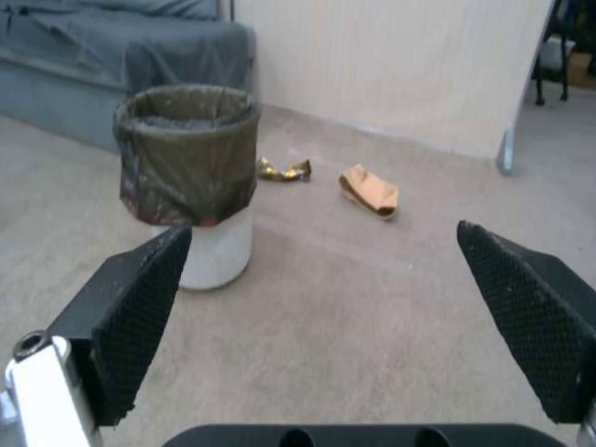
<question>For this image, is the camera closer to pixel (x=320, y=389) or not, when compared with pixel (x=195, y=48)?</question>
<answer>Yes</answer>
<question>How far does pixel (x=320, y=389) sit from pixel (x=472, y=361)?</question>
<answer>Approximately 10.2 inches.</answer>
<question>What's the camera depth reading for pixel (x=226, y=372)?</question>
<answer>Around 17.5 inches.</answer>
